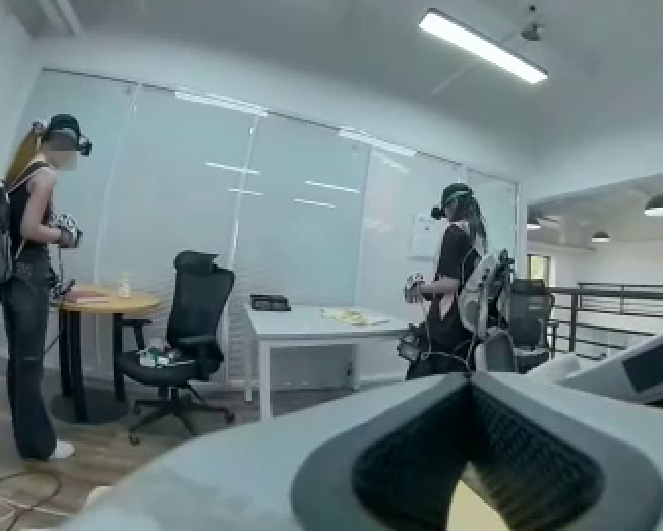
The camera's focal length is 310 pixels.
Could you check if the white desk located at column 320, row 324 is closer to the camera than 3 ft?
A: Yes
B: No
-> B
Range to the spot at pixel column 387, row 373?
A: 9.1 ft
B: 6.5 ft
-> A
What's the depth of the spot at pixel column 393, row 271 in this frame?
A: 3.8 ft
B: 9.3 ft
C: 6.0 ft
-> B
